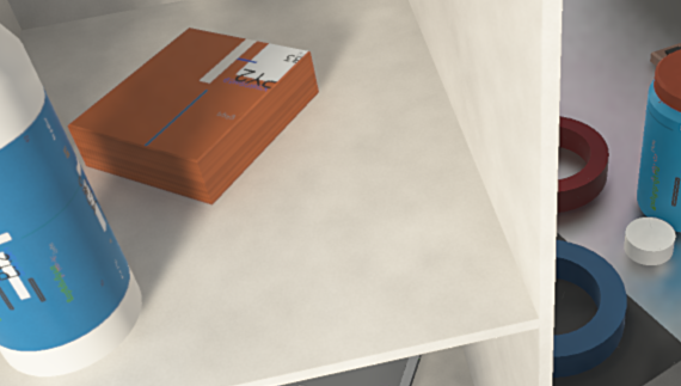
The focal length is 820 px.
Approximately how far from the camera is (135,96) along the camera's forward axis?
15.91 inches

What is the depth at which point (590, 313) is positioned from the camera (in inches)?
23.52

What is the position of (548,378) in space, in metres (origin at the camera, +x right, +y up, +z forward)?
(0.083, -0.074, 0.322)

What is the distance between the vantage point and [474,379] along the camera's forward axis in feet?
1.80

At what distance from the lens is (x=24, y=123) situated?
0.26 meters

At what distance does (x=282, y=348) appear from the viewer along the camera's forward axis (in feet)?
1.01

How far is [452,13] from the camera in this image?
35.0 centimetres

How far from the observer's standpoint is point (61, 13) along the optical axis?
0.53 meters

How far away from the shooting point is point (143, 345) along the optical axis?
0.32 m

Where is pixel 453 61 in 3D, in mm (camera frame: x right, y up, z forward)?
(52, 60, 372)

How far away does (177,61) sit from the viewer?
42.3cm
